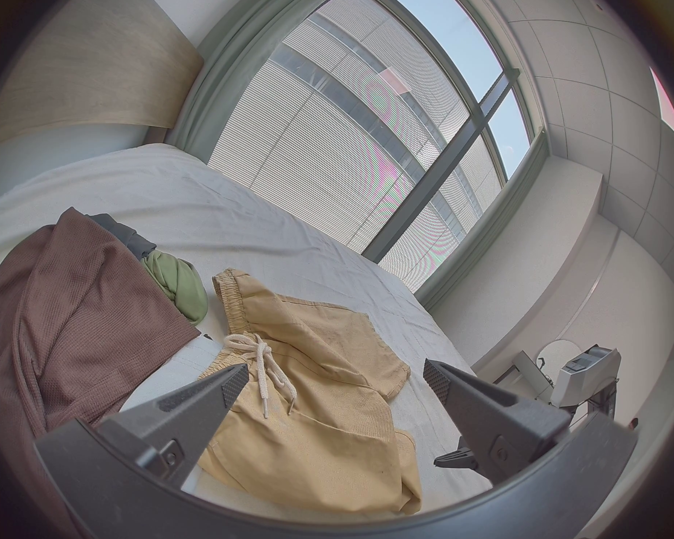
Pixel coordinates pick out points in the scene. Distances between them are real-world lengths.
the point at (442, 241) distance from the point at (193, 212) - 1.91 metres
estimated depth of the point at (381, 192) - 1.34 metres
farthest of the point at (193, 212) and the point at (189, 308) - the point at (193, 212)
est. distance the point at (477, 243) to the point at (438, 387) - 2.11 metres
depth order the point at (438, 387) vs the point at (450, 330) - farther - the point at (450, 330)
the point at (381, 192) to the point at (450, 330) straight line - 1.57 metres
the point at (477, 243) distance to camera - 1.64 metres
